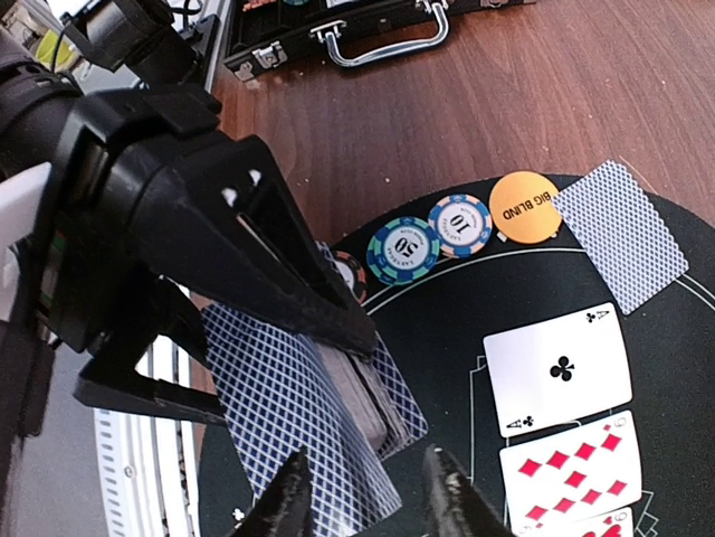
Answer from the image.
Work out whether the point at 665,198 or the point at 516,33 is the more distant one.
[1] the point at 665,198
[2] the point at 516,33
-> 2
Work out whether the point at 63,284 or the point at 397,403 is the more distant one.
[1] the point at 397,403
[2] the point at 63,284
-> 1
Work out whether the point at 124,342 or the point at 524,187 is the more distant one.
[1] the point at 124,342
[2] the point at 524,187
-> 2
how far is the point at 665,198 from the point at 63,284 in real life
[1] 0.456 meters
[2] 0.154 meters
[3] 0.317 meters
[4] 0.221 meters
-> 3
